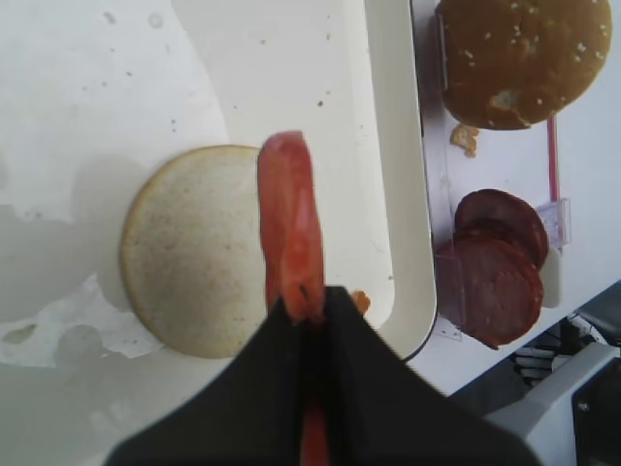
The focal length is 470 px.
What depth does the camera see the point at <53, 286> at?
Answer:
approx. 0.176 m
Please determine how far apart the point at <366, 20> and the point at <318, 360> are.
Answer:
approx. 0.203 m
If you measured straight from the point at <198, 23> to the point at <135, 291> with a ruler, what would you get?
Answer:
approx. 0.113 m
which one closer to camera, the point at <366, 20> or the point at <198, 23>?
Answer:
the point at <198, 23>
